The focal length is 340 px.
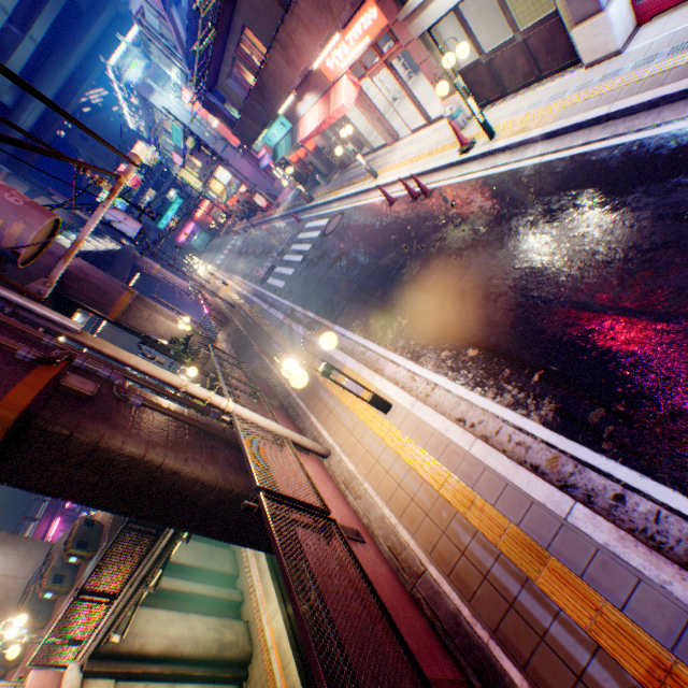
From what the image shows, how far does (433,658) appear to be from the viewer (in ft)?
11.3

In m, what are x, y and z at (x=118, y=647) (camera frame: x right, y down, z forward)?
(-7.38, 9.95, 11.27)

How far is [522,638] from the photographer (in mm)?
3359

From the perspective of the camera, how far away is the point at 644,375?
3.92 metres

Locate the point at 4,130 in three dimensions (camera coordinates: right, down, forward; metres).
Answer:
(-38.64, -24.31, 39.19)

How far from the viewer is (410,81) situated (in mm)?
17844

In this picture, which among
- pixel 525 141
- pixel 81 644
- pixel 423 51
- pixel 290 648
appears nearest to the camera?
pixel 525 141

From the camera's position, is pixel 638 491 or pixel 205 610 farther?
pixel 205 610

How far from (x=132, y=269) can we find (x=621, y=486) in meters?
52.9

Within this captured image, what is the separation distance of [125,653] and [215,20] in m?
21.6

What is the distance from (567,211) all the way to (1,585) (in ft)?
99.4

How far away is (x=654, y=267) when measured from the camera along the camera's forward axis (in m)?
4.46

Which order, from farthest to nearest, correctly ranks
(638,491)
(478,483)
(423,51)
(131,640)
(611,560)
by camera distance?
(131,640)
(423,51)
(478,483)
(638,491)
(611,560)

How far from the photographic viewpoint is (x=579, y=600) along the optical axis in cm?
320

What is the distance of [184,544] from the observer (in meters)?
16.7

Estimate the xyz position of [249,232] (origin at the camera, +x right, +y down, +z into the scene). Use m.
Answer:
(-9.81, -11.60, 35.88)

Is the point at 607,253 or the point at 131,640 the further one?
the point at 131,640

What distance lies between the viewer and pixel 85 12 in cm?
3934

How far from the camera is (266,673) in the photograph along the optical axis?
12898 millimetres

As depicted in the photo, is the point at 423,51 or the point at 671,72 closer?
the point at 671,72

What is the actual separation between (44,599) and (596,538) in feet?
72.3

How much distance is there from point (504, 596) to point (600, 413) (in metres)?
2.31

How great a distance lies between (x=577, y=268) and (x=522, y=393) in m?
2.18
